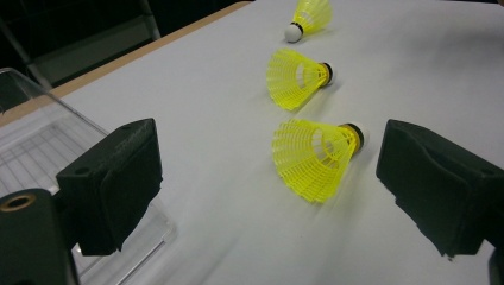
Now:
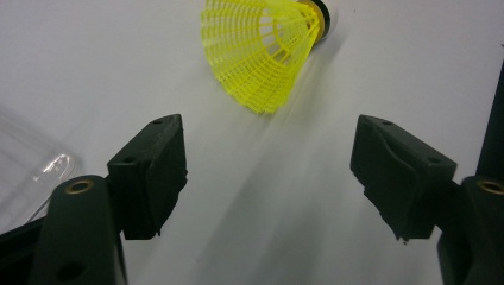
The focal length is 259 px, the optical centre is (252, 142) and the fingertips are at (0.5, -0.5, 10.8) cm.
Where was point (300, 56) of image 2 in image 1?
[343, 162]
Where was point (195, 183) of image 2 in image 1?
[259, 252]
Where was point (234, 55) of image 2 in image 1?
[293, 158]
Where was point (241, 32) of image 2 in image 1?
[299, 144]
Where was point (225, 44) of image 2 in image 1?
[287, 151]
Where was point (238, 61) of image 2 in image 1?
[295, 163]
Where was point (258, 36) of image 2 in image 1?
[310, 146]
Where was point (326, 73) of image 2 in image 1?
[362, 176]
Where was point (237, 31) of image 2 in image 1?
[296, 143]
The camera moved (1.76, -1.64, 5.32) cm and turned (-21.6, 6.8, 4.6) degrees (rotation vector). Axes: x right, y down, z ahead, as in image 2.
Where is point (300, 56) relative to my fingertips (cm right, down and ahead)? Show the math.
Same point in image 1: (343, 162)
Lens distortion: small
Without the rotation = (343, 162) rotated by (21.6, -6.8, -4.6) degrees = (310, 57)
Disparity in x = 310 - 300 = 10 px
Pixels from centre = 310 - 252 = 58 px
Depth = (focal length · move right - pixels from centre · move ahead) / disparity = (259 · 1.76 - 58 · 5.32) / 10 = (455.84 - 308.56) / 10 = 147.28 / 10 = 14.7 cm
Right of the camera = (x - centre x) · depth / focal length = (300 - 252) · 14.7 / 259 = 2.7 cm
Down from the camera = (y - centre y) · depth / focal length = (56 - 142) · 14.7 / 259 = -4.9 cm
Offset = (right, down, depth) - fingertips = (2.7, -4.9, 14.7) - (0.5, -0.5, 10.8) = (2.2, -4.4, 3.9) cm
Between the fingers? no
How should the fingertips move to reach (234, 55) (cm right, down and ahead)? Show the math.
Same point in image 1: (293, 158)
Lens distortion: small
Without the rotation = (293, 158) rotated by (21.6, -6.8, -4.6) degrees = (260, 56)
Disparity in x = 260 - 234 = 26 px
Pixels from centre = 260 - 252 = 8 px
Depth = (focal length · move right - pixels from centre · move ahead) / disparity = (259 · 1.76 - 8 · 5.32) / 26 = (455.84 - 42.56) / 26 = 413.28 / 26 = 15.9 cm
Right of the camera = (x - centre x) · depth / focal length = (234 - 252) · 15.9 / 259 = -1.1 cm
Down from the camera = (y - centre y) · depth / focal length = (55 - 142) · 15.9 / 259 = -5.3 cm
Offset = (right, down, depth) - fingertips = (-1.1, -5.3, 15.9) - (0.5, -0.5, 10.8) = (-1.6, -4.8, 5.1) cm
Between the fingers? no
